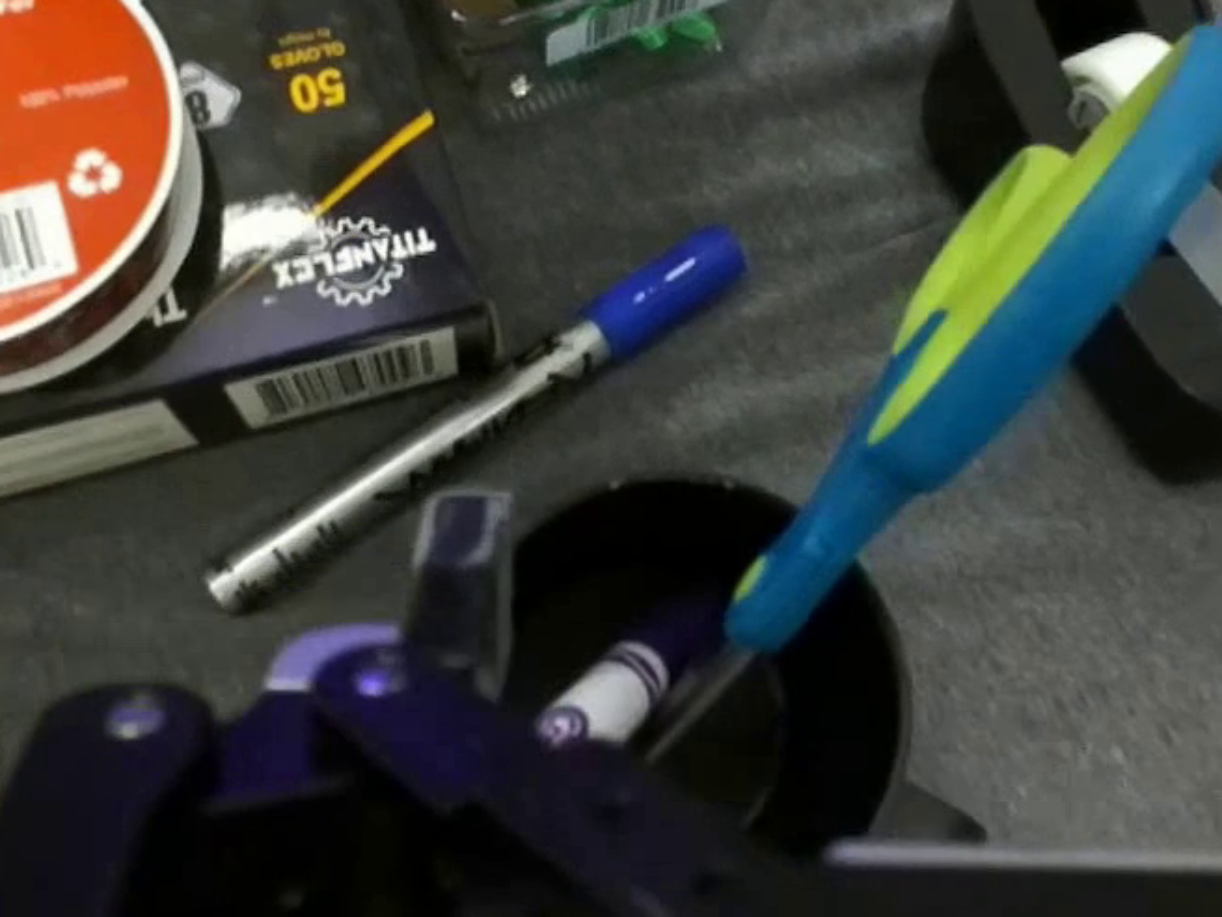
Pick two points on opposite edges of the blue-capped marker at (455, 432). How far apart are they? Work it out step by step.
Physical span ≈ 15.9 cm
Edge pixels: (212, 595), (737, 244)
Span in the image = √((737 - 212)² + (595 - 244)²) = 632 px
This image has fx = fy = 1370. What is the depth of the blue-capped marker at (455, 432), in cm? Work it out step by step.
Distance from the camera = focal length · physical span / span in the image = 1370 · 15.9 / 632 = 34.5 cm
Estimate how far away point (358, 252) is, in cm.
30.7
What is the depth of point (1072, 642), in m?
0.355
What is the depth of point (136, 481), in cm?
34.6
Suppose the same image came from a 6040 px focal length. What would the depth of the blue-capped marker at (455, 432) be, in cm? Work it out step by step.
Distance from the camera = focal length · physical span / span in the image = 6040 · 15.9 / 632 = 152.0 cm
